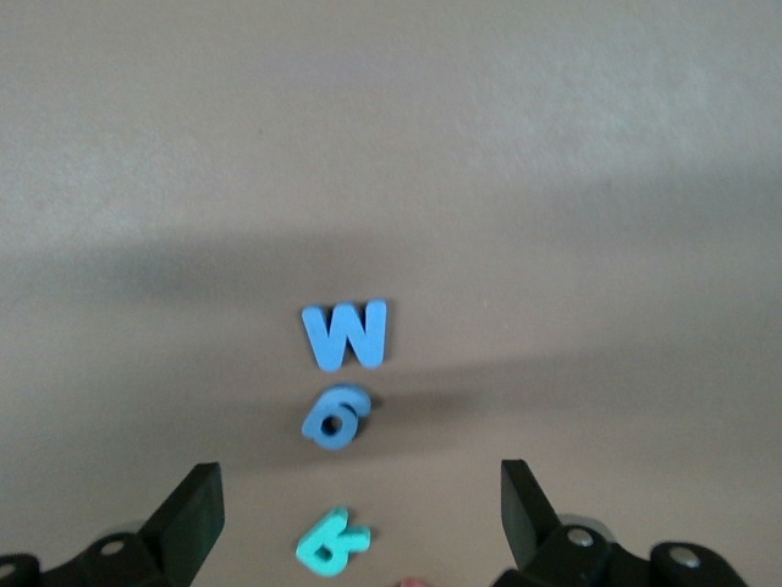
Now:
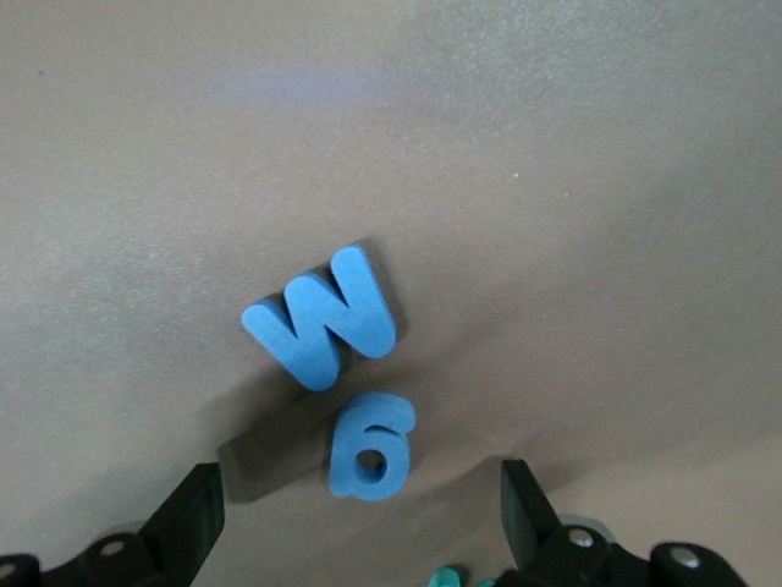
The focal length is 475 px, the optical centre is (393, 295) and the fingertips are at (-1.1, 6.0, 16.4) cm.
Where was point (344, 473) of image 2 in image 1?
[314, 423]
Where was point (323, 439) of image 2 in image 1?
[311, 399]
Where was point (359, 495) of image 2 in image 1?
[317, 440]
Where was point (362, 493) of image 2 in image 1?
[319, 439]
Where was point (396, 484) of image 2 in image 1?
[342, 442]
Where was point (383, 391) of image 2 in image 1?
[360, 386]
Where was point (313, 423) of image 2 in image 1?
[310, 387]
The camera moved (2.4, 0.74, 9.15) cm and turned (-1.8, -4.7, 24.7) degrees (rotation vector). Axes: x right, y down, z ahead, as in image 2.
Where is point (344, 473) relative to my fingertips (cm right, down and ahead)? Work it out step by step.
In image 1: (314, 423)
Lens distortion: small
With the camera's turn undone = (314, 423) rotated by (1.8, 4.7, -24.7) degrees = (409, 420)
Shift in x = 409 - 344 = 65 px
Pixels from centre = 409 - 393 = 16 px
Depth = (focal length * move right - pixels from centre * move ahead) / shift = (475 * 2.4 - 16 * 9.15) / 65 = (1140 - 146.4) / 65 = 993.6 / 65 = 15.3 cm
Right of the camera = (x - centre x) * depth / focal length = (344 - 393) * 15.3 / 475 = -1.6 cm
Down from the camera = (y - centre y) * depth / focal length = (473 - 295) * 15.3 / 475 = 5.7 cm
From the fingertips = (right, down, depth) - fingertips = (-1.6, 5.7, 15.3) - (-1.1, 6.0, 16.4) = (-0.5, -0.3, -1.1) cm
Would the fingertips close on that exact spot? yes
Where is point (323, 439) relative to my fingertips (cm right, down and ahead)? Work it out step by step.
In image 1: (311, 399)
Lens distortion: small
With the camera's turn undone = (311, 399) rotated by (1.8, 4.7, -24.7) degrees = (397, 399)
Shift in x = 397 - 323 = 74 px
Pixels from centre = 397 - 393 = 4 px
Depth = (focal length * move right - pixels from centre * move ahead) / shift = (475 * 2.4 - 4 * 9.15) / 74 = (1140 - 36.6) / 74 = 1103.4 / 74 = 14.9 cm
Right of the camera = (x - centre x) * depth / focal length = (323 - 393) * 14.9 / 475 = -2.2 cm
Down from the camera = (y - centre y) * depth / focal length = (439 - 295) * 14.9 / 475 = 4.5 cm
From the fingertips = (right, down, depth) - fingertips = (-2.2, 4.5, 14.9) - (-1.1, 6.0, 16.4) = (-1.1, -1.5, -1.5) cm
Would the fingertips close on that exact spot? maybe
